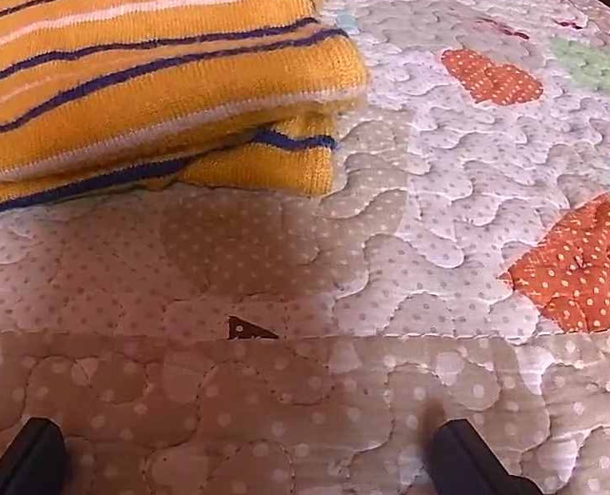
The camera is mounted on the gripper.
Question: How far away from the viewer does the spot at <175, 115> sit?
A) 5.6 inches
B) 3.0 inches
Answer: A

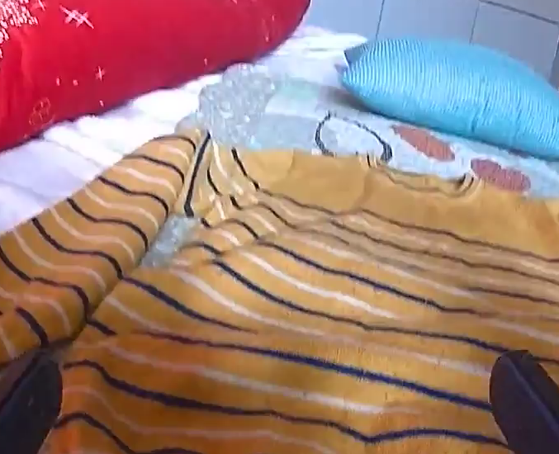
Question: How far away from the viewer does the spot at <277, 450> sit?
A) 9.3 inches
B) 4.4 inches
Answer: A

